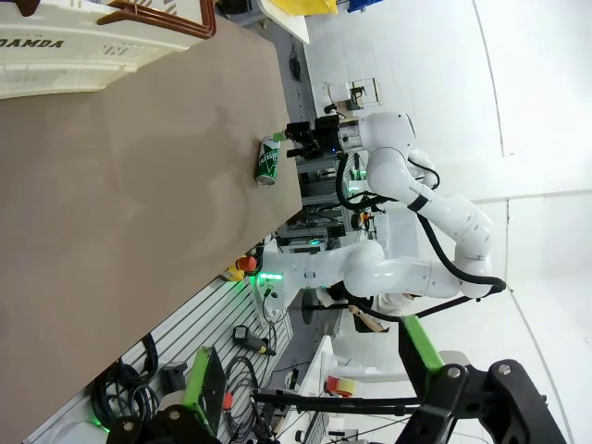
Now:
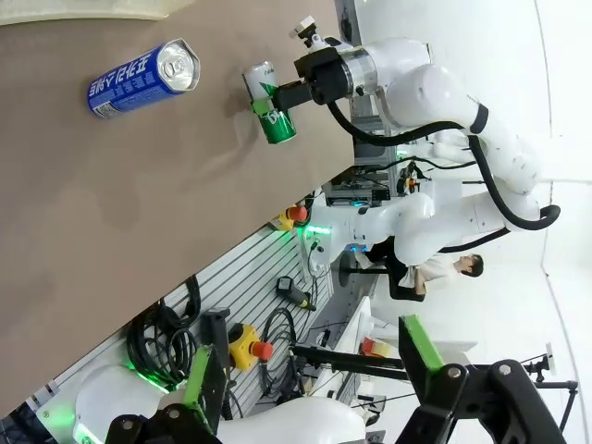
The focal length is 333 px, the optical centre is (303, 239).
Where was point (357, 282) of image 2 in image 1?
[321, 318]
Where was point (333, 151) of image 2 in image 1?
[279, 199]
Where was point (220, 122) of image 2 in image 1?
[161, 187]
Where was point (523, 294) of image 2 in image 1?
[488, 313]
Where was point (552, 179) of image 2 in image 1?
[507, 197]
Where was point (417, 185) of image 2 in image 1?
[372, 218]
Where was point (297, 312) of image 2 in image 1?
[256, 358]
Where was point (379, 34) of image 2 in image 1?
[328, 71]
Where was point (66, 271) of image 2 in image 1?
[27, 340]
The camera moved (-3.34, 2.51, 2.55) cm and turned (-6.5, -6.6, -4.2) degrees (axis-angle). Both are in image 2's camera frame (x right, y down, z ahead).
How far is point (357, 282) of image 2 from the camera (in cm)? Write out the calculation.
Match in image 1: (321, 318)
Lens distortion: small
Without the rotation = (321, 318) rotated by (6.5, 6.6, 4.2) degrees = (355, 282)
Disparity in x = 355 - 357 = -2 px, too small to triangulate
Depth by eye ≈ 421.2 cm
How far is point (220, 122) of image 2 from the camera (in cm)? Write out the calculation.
Match in image 1: (161, 187)
Lens distortion: too large to triangulate
Depth by eye ≈ 49.1 cm
